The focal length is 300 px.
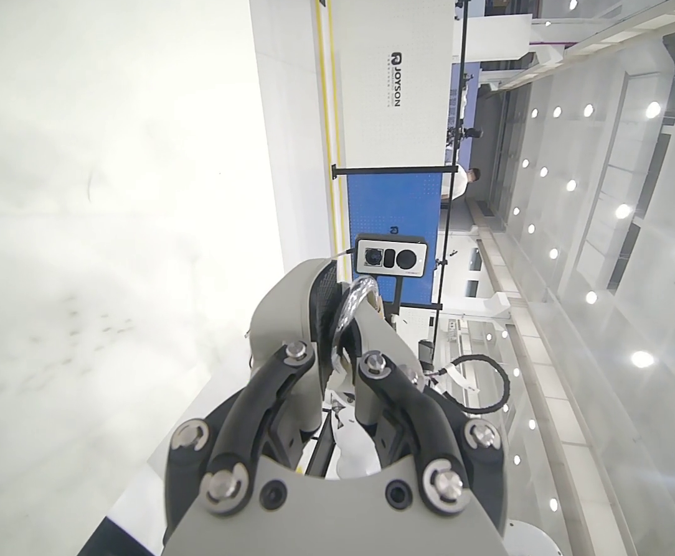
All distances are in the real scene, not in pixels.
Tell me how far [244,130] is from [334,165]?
2.784 metres

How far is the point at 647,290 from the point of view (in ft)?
21.709

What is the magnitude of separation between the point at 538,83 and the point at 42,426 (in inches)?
512.46

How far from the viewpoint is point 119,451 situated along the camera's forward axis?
1.004 feet

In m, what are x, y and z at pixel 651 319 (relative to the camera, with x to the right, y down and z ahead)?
(7.472, 0.971, 6.450)

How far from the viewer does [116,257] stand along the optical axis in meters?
0.288

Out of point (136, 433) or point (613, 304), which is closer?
point (136, 433)

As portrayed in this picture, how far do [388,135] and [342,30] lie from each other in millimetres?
930

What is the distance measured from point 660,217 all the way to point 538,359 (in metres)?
4.717

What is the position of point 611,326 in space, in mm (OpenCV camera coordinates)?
(7330, 1297, 7432)

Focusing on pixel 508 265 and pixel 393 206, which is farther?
pixel 508 265

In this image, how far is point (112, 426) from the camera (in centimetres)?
29.5

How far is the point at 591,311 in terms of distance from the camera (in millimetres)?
8016

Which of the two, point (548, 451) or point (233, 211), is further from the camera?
point (548, 451)

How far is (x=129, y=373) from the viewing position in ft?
1.018

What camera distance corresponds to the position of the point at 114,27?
25.9cm

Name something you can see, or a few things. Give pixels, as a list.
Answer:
- steel shackle (356, 293)

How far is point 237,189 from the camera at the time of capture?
18.61 inches
